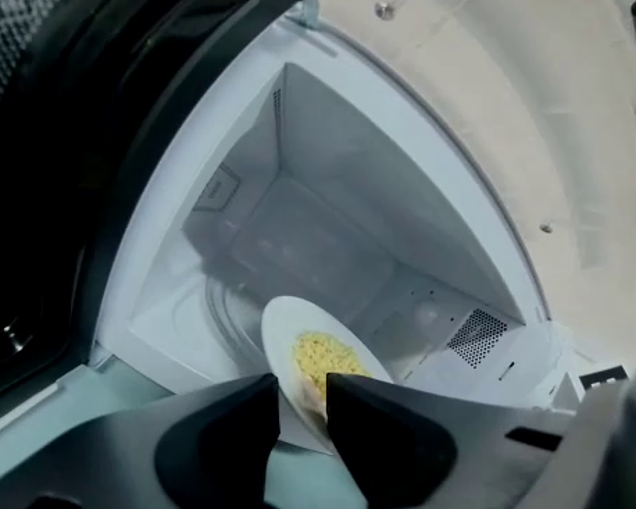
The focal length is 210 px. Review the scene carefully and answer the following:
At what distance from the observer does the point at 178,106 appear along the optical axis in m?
0.06

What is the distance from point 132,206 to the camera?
0.243 ft

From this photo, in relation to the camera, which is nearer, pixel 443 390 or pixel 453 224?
pixel 453 224

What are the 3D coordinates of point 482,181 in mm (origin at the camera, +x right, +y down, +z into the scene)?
(101, -46, 110)

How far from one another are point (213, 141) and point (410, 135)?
99 mm

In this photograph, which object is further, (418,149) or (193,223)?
(193,223)

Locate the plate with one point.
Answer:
(282,327)

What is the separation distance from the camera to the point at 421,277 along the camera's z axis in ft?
1.06

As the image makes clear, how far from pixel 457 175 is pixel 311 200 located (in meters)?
0.28

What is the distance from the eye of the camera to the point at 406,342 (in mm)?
269

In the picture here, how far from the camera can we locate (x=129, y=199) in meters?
0.07

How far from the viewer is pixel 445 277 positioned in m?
0.25

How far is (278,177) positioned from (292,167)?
51 mm

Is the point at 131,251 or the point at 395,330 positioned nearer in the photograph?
the point at 131,251

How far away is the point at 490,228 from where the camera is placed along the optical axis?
0.390ft

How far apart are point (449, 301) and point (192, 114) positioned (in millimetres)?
313

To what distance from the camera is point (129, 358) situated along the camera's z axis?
0.10m

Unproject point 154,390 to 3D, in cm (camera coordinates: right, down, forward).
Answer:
(-12.5, 10.3, 11.5)
